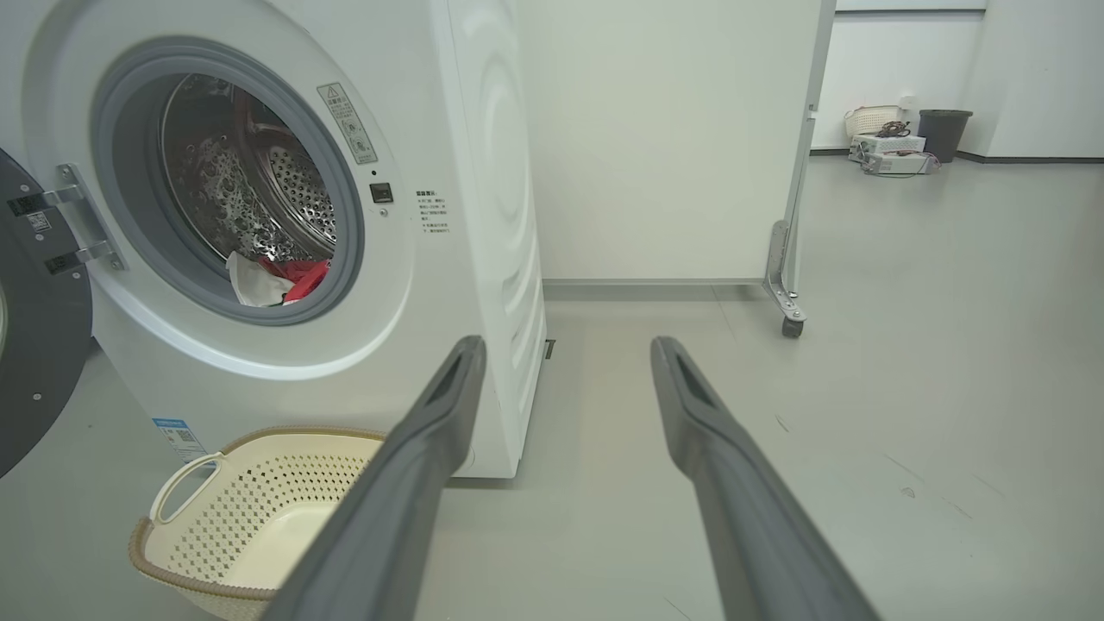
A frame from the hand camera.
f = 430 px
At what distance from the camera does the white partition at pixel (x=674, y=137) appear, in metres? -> It's about 0.924 m away.
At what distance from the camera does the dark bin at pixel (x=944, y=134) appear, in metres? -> It's about 2.217 m away.
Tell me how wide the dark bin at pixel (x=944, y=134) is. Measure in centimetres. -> Somewhere near 23.3 cm.
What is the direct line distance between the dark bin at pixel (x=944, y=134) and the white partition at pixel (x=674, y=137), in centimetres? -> Estimated: 237.5 cm.
